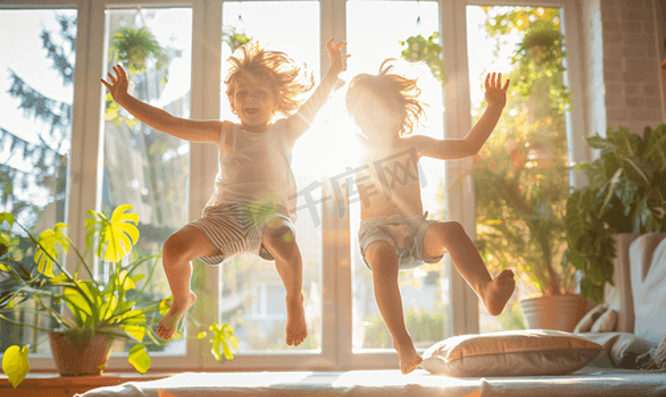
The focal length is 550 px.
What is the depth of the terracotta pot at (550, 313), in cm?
264.5
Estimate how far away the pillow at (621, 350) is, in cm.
195.4
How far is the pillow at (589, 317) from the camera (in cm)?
242.7
